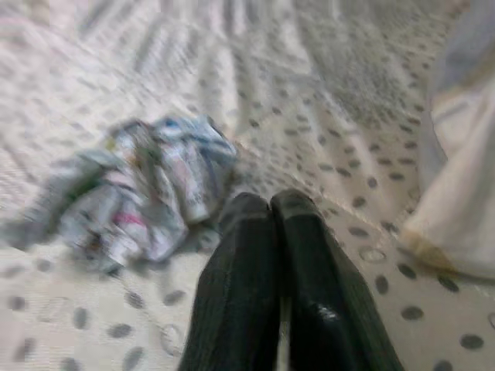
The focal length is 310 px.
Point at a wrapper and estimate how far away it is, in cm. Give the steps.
Location: (134, 193)
Endpoints: (72, 250), (209, 118)
Size in pixels = √((209 - 72)² + (250 - 118)²) = 190 px
Actual size ≈ 9.5 cm
Distance from the camera = focal length · actual size / size in pixels = 310 · 9.5 / 190 = 15.5 cm
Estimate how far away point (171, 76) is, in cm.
25.0
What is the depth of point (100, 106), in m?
0.224
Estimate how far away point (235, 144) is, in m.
0.196
